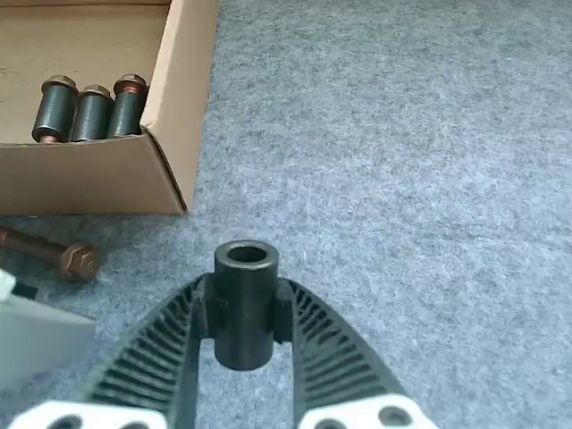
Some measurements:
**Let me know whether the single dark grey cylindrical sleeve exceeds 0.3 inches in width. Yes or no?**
yes

